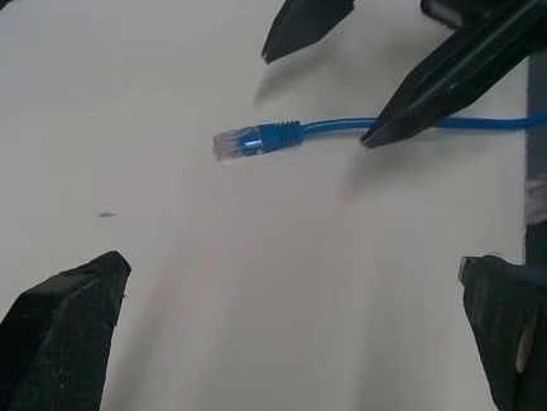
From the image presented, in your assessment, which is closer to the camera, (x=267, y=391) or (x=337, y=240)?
(x=267, y=391)

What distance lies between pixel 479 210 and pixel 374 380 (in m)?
0.092

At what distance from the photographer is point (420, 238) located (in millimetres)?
203

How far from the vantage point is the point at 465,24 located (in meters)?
0.207

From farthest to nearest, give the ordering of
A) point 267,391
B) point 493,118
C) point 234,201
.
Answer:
point 493,118, point 234,201, point 267,391

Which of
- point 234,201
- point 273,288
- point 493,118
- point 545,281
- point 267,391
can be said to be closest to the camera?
point 545,281

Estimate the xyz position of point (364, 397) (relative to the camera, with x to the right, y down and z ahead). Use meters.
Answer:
(0.029, 0.063, 0.160)

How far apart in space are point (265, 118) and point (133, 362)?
13.5 cm

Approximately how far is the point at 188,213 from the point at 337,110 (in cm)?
9.5

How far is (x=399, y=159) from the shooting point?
0.762ft

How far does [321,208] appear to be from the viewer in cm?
21.3

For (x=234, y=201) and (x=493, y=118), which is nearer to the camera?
(x=234, y=201)

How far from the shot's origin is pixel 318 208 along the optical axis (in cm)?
21.3

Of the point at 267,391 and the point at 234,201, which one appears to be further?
the point at 234,201

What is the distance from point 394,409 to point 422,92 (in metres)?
0.107

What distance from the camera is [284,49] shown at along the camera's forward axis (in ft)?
0.785

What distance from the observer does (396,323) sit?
178 mm

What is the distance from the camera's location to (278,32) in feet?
0.767

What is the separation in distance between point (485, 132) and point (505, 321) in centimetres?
18.1

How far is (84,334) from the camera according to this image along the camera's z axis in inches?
3.12

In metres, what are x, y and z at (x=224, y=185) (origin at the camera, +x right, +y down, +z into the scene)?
(-0.022, -0.009, 0.221)

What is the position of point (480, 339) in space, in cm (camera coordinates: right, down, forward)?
(3.9, 2.5, 9.4)

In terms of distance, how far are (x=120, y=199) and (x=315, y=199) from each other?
8.4 centimetres
